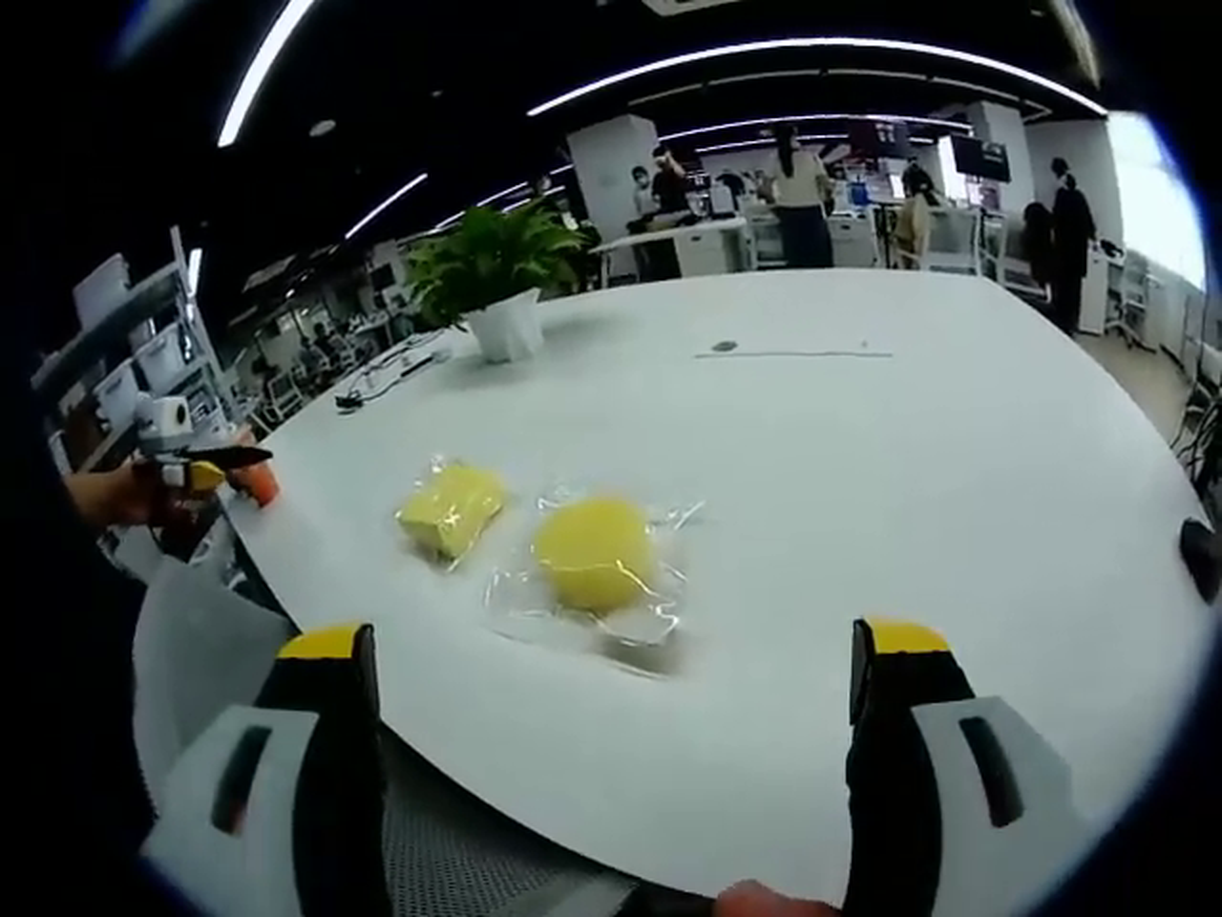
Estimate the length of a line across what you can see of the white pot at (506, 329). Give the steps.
Physical size ≈ 12.9 cm
Opposite edges: (479, 343), (538, 320)
Apparent size = √((538 - 479)² + (343 - 320)²) = 63 px
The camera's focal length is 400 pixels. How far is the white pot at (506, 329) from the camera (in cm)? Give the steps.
Distance from the camera = focal length × physical size / apparent size = 400 × 12.9 / 63 = 81.9 cm
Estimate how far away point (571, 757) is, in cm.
16.9
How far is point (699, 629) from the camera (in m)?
0.222
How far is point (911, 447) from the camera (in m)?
0.288
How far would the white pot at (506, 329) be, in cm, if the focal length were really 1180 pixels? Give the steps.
Distance from the camera = focal length × physical size / apparent size = 1180 × 12.9 / 63 = 241.6 cm
